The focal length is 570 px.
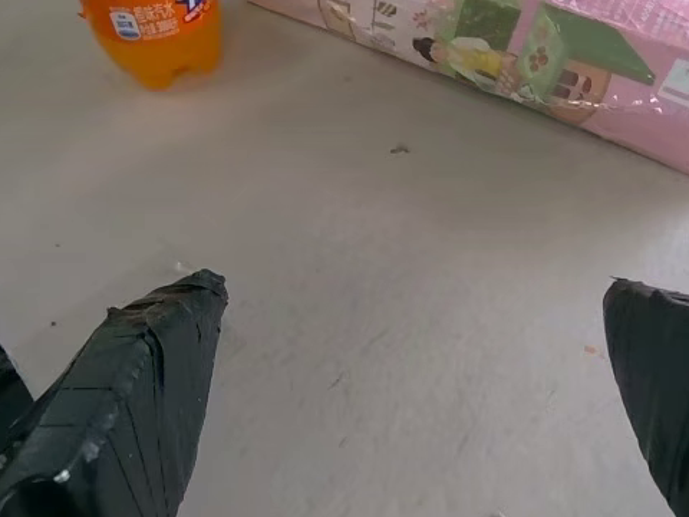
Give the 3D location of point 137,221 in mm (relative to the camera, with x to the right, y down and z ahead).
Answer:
(-83, -15, 228)

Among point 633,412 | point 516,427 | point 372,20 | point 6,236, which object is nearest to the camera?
point 633,412

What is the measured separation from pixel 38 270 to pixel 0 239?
24 millimetres

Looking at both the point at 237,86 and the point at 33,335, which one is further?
the point at 237,86

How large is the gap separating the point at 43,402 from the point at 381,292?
15.3 centimetres

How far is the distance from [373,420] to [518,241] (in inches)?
3.60

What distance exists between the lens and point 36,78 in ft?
0.89

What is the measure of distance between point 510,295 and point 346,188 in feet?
0.26

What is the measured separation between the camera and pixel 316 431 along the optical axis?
0.605ft

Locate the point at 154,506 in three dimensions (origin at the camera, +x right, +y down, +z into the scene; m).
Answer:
(-0.024, 0.032, 0.073)

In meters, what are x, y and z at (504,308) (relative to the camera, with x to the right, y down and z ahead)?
(0.059, 0.018, 0.207)

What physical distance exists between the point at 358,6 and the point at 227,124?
0.09 metres

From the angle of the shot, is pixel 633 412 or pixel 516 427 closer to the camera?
pixel 633 412

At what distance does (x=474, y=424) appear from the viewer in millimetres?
185

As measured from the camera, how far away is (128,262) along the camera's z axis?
0.22 metres

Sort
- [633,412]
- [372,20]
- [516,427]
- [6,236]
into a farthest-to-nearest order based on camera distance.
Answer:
1. [372,20]
2. [6,236]
3. [516,427]
4. [633,412]

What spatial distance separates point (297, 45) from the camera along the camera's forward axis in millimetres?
284

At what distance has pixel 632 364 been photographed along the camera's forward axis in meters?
0.09

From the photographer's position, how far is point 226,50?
28.2 cm

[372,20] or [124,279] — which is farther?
[372,20]

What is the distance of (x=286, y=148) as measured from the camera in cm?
24.7

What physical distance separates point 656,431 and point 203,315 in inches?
2.87

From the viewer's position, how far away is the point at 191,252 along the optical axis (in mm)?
220
